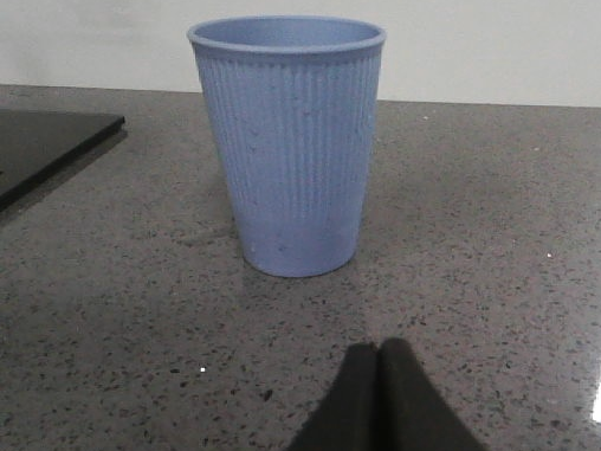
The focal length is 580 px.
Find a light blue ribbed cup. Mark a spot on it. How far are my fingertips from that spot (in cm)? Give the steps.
Where the fingertips would meet: at (386, 384), depth ≈ 11.7 cm
Light blue ribbed cup: at (290, 82), depth ≈ 21.7 cm
Forward = object depth - fingertip depth = 21.7 - 11.7 = 10.0 cm
Right of the fingertips ≈ -3.5 cm
Down from the fingertips ≈ -8.6 cm
Distance = sqrt(forward^2 + right^2 + down^2) = sqrt(10.0^2 + (-3.5)^2 + (-8.6)^2) = 13.6 cm
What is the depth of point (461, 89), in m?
0.539
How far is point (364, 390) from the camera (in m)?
0.092
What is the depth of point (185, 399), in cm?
20.2
